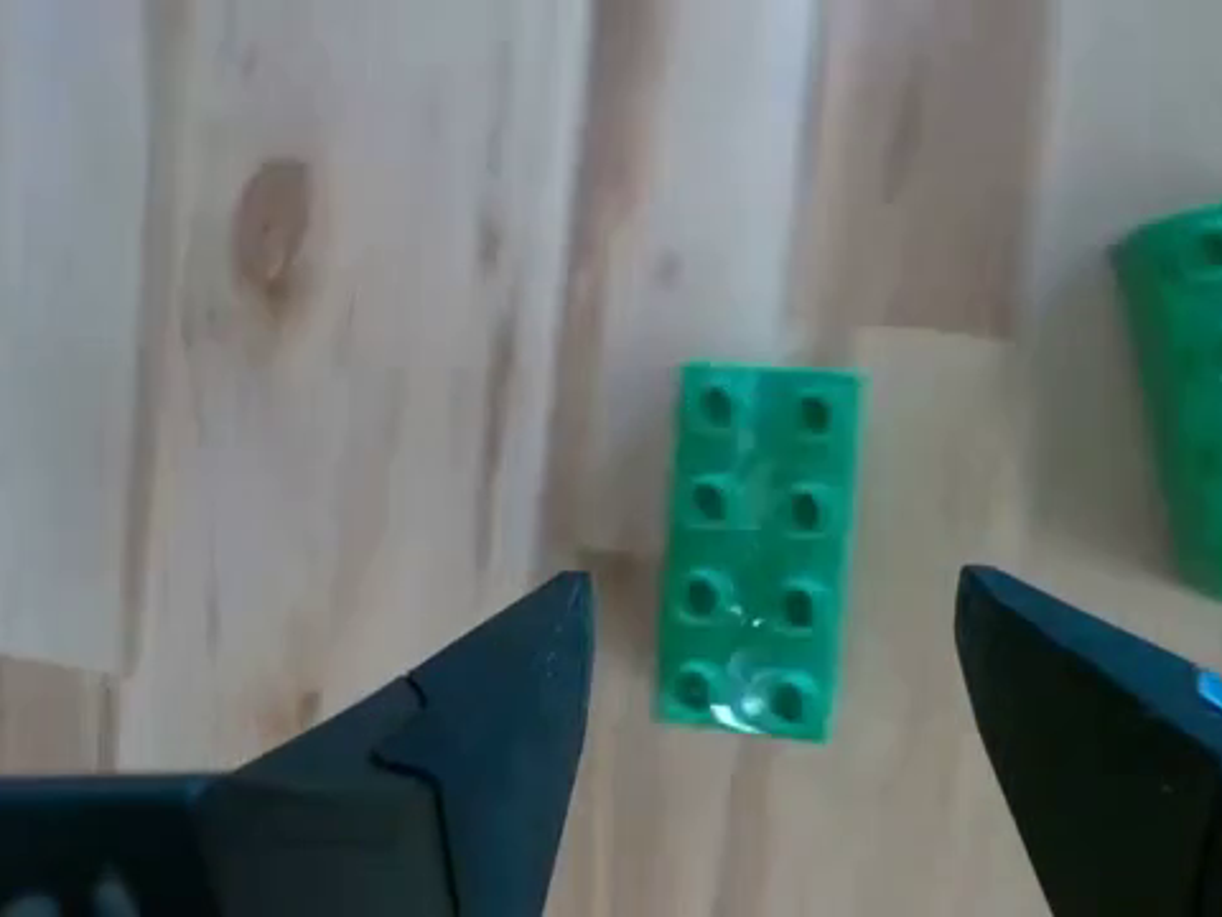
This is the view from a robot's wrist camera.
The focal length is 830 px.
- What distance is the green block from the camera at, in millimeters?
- 140 mm
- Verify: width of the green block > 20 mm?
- Yes
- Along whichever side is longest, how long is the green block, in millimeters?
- 62 mm
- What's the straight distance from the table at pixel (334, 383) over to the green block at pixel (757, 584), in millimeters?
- 100 mm
